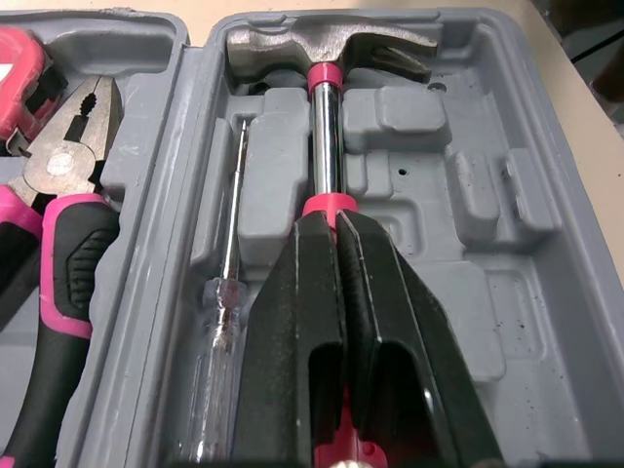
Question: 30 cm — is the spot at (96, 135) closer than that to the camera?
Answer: yes

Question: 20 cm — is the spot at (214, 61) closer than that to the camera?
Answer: yes

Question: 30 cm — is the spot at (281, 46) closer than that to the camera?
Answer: yes

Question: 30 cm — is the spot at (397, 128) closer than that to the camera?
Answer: yes

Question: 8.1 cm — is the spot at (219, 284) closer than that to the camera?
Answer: no

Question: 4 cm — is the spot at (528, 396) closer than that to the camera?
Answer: no

